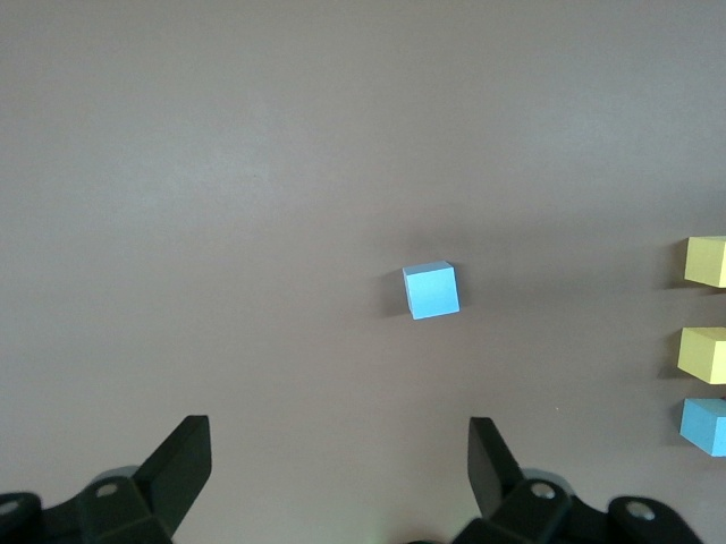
If air were blown at the yellow block at [701, 357] from the outside inward toward the photo's middle, which way would the yellow block at [701, 357] be pushed, left or right?
left
If this photo were rotated a quarter turn counterclockwise, would the light blue block at [432, 295] end up above or below the yellow block at [701, 357]?
below
